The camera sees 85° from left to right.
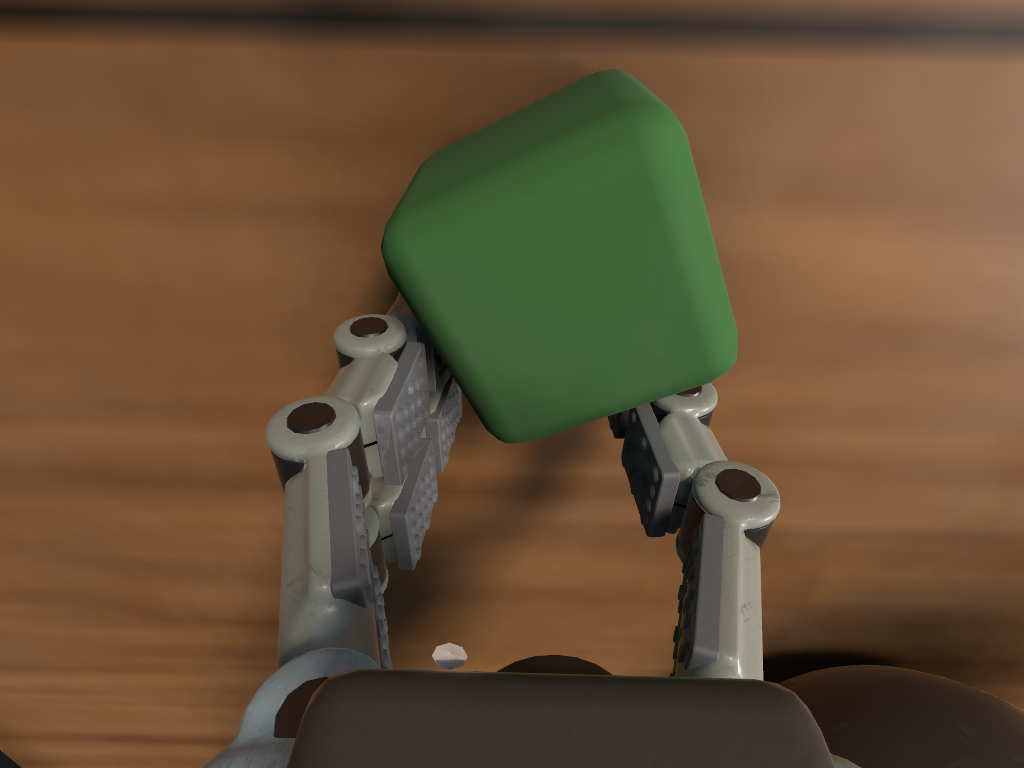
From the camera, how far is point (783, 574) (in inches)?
8.96

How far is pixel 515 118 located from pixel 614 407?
63mm

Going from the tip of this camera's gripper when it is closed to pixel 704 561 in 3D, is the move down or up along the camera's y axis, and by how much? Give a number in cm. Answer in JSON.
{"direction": "down", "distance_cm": 3.2}

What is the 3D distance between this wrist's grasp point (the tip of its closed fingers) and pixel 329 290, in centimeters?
6.1

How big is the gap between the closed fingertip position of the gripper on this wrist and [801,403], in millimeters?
93

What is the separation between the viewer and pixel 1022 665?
0.265m

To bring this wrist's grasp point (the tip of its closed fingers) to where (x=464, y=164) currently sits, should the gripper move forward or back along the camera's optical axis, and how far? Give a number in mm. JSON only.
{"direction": "back", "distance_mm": 44}

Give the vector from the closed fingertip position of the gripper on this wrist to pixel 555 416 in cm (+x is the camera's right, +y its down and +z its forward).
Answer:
(0.4, 1.1, -3.5)

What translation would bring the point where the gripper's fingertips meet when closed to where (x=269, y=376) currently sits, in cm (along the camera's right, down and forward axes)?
(-8.0, 0.2, 2.8)

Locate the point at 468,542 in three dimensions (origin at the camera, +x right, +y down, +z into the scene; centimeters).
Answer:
(-1.7, 6.3, 21.9)

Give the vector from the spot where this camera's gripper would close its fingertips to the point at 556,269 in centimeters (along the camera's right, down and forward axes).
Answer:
(0.3, -1.5, -5.3)

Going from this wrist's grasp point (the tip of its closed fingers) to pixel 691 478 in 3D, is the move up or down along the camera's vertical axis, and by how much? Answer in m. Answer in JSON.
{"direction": "down", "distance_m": 0.022}

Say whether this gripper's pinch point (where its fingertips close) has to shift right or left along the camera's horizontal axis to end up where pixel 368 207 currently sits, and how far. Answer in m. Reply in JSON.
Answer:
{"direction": "left", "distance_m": 0.041}

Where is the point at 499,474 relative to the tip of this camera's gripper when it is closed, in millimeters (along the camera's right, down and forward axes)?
(-9, 36, 51)

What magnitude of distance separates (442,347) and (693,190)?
1.98 inches

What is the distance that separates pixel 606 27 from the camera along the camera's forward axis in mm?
119

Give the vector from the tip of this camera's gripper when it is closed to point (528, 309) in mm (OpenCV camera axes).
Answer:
(-1, -9, -49)

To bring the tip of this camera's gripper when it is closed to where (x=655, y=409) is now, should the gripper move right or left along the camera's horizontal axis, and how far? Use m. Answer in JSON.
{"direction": "right", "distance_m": 0.027}

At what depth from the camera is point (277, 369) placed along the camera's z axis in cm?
17.2

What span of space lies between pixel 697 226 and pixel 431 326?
0.048 m
